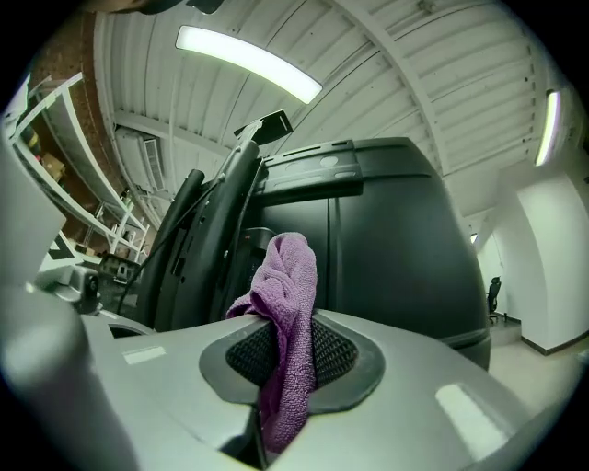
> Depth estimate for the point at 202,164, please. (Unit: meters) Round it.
Around 1.91 m.
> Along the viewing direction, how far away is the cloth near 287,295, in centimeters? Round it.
Maybe 10 cm.
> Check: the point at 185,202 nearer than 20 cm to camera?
no
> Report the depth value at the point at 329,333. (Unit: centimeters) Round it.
That's 8 cm.
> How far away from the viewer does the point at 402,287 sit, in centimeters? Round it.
About 17 cm from the camera.
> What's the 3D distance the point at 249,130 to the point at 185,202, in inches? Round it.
They're about 13 in apart.
